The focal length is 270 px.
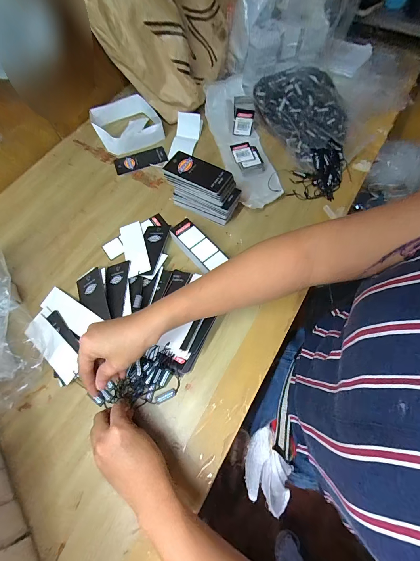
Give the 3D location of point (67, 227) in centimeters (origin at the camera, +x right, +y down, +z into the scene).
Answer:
(-26.7, -9.9, 50.7)

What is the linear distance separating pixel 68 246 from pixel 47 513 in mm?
384

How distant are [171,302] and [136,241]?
22.0 centimetres

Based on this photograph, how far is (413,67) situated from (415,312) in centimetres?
80.9

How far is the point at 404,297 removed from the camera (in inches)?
7.64

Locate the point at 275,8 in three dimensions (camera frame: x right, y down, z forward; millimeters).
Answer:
(129, -536, 534)

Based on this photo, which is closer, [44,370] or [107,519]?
[107,519]

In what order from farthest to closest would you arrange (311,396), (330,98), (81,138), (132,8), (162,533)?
1. (81,138)
2. (330,98)
3. (132,8)
4. (311,396)
5. (162,533)

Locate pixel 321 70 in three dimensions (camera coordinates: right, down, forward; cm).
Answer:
(24.5, -46.2, 59.7)

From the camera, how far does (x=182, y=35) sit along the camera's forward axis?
19.94 inches

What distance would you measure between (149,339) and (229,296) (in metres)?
0.10

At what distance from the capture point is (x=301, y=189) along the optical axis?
1.678 ft

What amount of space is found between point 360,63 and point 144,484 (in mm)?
930

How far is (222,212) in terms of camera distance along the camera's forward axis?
45.3 cm

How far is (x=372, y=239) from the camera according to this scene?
0.814 ft

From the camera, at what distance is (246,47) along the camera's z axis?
0.59 meters

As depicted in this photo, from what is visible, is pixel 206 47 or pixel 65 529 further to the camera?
pixel 206 47

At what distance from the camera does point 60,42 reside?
0.51 meters

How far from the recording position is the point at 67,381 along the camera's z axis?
1.247 feet

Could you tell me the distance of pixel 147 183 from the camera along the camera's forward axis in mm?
543

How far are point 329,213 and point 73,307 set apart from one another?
467 millimetres

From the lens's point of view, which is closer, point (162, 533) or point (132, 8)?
point (162, 533)

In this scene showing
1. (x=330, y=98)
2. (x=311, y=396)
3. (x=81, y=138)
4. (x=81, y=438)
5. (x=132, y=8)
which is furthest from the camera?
(x=81, y=138)
